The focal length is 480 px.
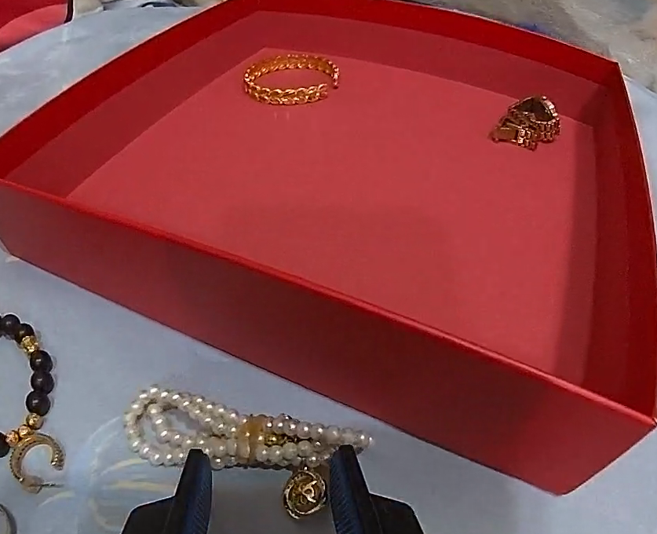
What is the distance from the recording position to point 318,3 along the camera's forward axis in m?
0.298

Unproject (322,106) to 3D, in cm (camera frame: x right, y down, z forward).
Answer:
(-0.2, -9.1, 26.4)

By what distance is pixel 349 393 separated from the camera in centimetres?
13.3

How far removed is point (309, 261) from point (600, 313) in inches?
4.39

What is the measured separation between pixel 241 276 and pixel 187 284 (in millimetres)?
23

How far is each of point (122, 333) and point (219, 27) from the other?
221mm

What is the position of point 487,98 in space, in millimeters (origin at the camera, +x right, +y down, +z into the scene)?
(99, -106, 277)

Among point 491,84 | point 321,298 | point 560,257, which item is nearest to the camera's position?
point 321,298

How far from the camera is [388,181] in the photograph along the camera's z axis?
21.6 centimetres

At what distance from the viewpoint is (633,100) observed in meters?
0.281

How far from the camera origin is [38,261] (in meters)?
0.172

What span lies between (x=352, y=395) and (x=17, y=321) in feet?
0.405

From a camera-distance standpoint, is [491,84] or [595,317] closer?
[595,317]

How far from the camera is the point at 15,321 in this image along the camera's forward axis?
15.0 centimetres

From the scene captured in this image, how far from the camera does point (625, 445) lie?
9.3 cm

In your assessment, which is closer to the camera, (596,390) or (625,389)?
(625,389)

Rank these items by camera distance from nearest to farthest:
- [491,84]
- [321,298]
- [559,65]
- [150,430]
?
1. [321,298]
2. [150,430]
3. [559,65]
4. [491,84]

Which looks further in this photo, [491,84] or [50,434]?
[491,84]

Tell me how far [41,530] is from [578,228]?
23.3 centimetres

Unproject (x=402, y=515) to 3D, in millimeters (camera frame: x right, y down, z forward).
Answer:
(16, 48, 86)

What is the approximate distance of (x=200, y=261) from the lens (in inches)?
4.73

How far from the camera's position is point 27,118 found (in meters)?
0.175

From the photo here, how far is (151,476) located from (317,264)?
0.316 feet
